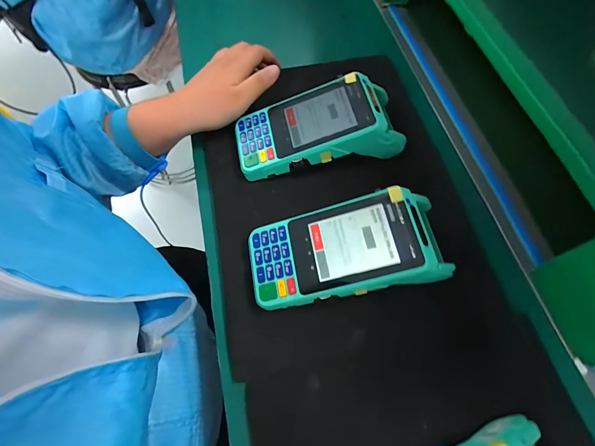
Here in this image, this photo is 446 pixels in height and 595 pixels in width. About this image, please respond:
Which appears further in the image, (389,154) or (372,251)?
(389,154)

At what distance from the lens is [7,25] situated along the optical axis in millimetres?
750

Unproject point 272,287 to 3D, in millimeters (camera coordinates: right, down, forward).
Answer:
(-21, 54, 272)

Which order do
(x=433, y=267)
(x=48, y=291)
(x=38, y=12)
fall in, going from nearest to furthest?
(x=48, y=291), (x=433, y=267), (x=38, y=12)

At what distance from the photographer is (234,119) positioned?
0.35 m

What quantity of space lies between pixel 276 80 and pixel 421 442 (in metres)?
0.35

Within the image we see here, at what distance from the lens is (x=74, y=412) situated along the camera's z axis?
0.16 metres

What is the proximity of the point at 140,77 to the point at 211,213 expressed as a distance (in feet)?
2.19

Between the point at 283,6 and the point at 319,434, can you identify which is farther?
the point at 283,6

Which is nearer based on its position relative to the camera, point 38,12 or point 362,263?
point 362,263

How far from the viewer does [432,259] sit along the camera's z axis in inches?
9.78

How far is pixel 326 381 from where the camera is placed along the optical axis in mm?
271

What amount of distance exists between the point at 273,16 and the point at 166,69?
0.28 m

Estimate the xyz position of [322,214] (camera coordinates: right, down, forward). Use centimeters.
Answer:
(2.1, -0.8, 28.2)

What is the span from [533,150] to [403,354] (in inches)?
8.82

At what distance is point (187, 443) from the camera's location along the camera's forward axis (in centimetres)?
29.7

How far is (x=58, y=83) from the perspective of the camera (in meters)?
0.82

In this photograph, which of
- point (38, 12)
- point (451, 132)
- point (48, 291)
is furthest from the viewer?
point (38, 12)

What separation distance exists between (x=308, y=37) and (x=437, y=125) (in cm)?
43.2

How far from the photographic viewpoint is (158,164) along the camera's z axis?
0.37m

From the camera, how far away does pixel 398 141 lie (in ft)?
1.07

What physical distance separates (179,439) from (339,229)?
23.8 centimetres

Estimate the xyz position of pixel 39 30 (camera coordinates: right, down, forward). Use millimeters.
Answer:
(-531, -398, 670)
